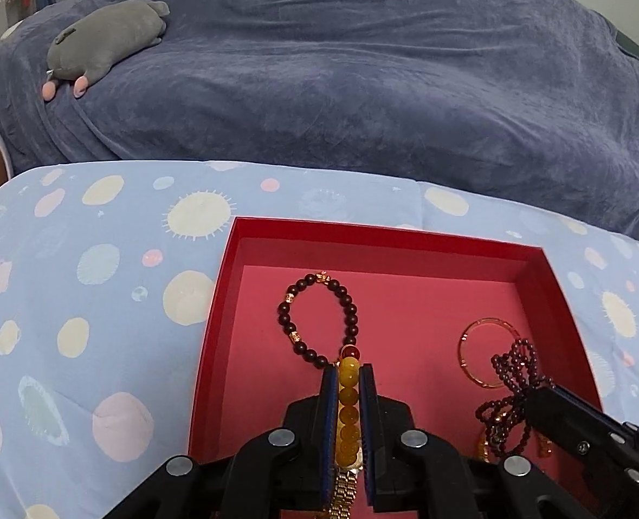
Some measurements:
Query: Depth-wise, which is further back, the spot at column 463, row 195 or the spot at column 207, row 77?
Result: the spot at column 207, row 77
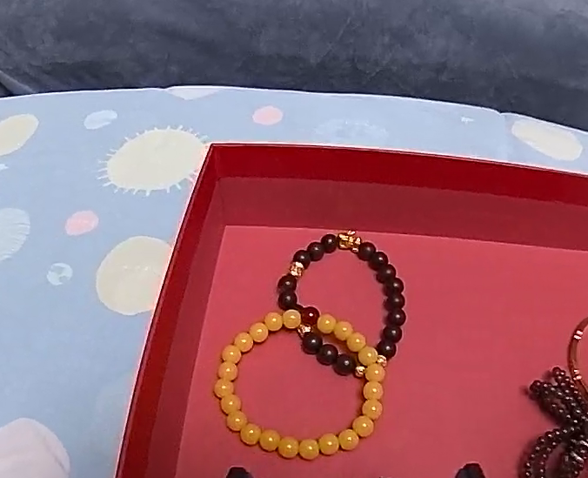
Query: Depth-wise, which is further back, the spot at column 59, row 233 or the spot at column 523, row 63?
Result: the spot at column 523, row 63
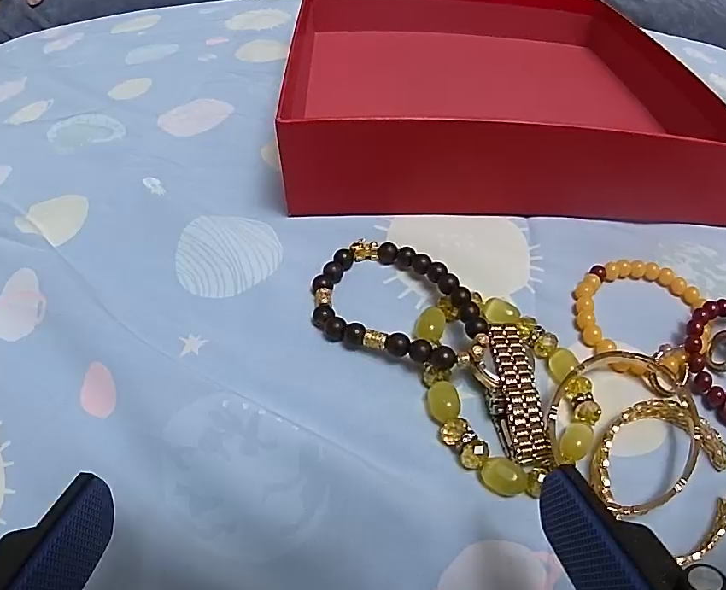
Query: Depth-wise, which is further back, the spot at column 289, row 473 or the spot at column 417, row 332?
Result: the spot at column 417, row 332
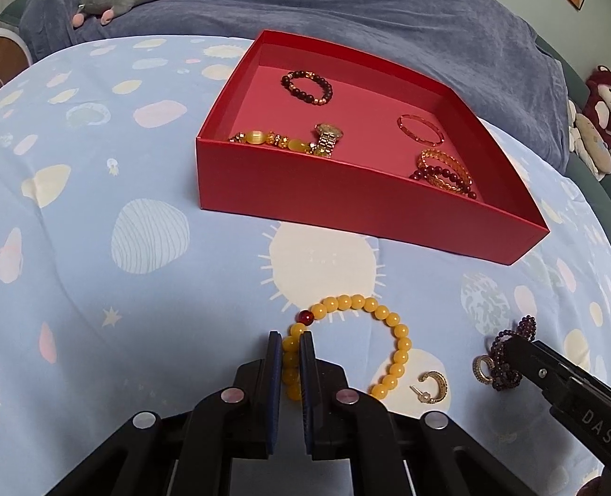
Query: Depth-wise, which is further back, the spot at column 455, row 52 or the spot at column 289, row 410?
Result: the spot at column 455, row 52
